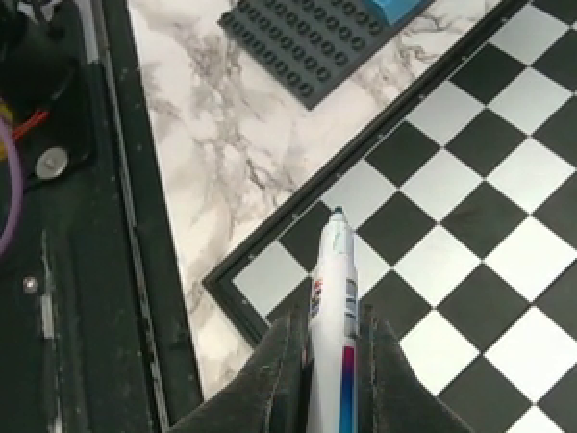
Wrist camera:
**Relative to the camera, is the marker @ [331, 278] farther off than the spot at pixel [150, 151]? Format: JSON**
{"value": false}

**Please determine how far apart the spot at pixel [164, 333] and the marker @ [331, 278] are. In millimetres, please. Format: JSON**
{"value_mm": 350}

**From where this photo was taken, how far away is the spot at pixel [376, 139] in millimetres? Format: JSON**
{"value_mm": 461}

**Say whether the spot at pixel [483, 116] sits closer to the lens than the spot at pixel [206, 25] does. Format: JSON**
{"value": true}

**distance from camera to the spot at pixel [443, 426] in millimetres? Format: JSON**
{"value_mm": 90}

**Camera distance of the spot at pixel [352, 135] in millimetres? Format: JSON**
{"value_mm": 497}

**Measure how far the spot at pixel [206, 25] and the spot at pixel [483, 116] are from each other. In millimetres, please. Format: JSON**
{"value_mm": 272}

